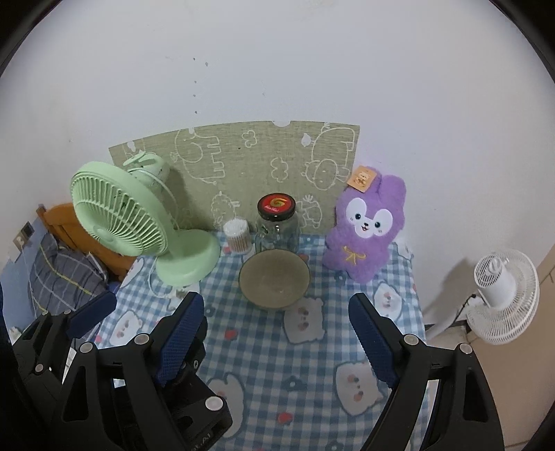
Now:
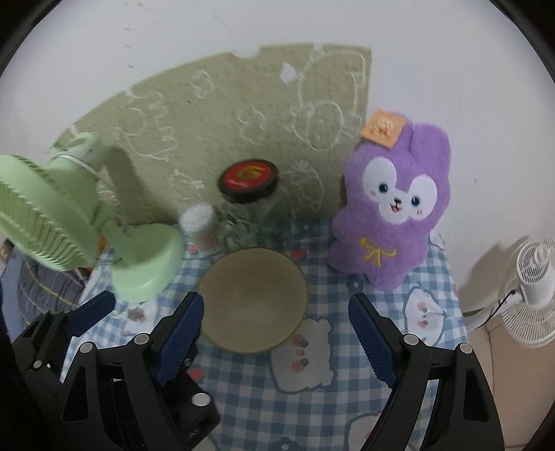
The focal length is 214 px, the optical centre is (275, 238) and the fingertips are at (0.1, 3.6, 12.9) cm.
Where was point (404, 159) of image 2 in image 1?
[373, 198]
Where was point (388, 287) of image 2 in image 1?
[362, 281]
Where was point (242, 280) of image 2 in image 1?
[268, 270]
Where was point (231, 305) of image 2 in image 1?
[259, 285]
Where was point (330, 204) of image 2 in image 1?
[325, 224]
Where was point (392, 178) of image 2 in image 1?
[363, 210]
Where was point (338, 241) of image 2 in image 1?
[329, 249]
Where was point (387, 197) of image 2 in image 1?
[360, 222]
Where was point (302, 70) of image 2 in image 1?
[315, 138]
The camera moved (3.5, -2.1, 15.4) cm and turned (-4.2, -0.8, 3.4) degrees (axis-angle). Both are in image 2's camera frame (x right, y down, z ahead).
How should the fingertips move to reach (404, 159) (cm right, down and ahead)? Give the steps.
Same point in image 1: (373, 198)
Lens distortion: too large to triangulate
Depth ~ 18.9 cm
Right of the camera ~ 14.0 cm
Down from the camera ~ -8.6 cm
Offset = (right, down, depth) - fingertips = (14.0, -8.6, 18.9) - (0.1, 3.6, 12.9) = (13.9, -12.2, 6.0) cm
Would the fingertips close on that exact spot? no
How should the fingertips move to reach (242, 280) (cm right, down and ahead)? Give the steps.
Same point in image 1: (268, 270)
Lens distortion: small
With the camera's turn undone = (268, 270) rotated by (4.2, 0.8, -3.4) degrees = (272, 254)
Shift in x = 272 - 242 = 30 px
Pixels from centre = 272 - 275 = -3 px
Depth = (focal length * move right - pixels from centre * move ahead) / shift = (214 * 3.5 - (-3) * 15.4) / 30 = (749 - (-46.2)) / 30 = 795.2 / 30 = 26.5 cm
Right of the camera = (x - centre x) * depth / focal length = (242 - 275) * 26.5 / 214 = -4.1 cm
Down from the camera = (y - centre y) * depth / focal length = (280 - 238) * 26.5 / 214 = 5.2 cm
Offset = (right, down, depth) - fingertips = (-4.1, 5.2, 26.5) - (0.1, 3.6, 12.9) = (-4.2, 1.6, 13.6) cm
Would the fingertips close on that exact spot? no
